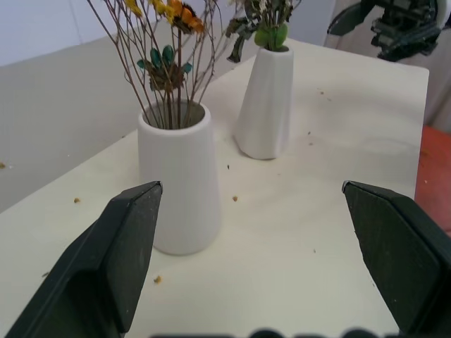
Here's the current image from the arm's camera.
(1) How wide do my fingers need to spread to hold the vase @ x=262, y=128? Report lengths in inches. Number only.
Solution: 2.3
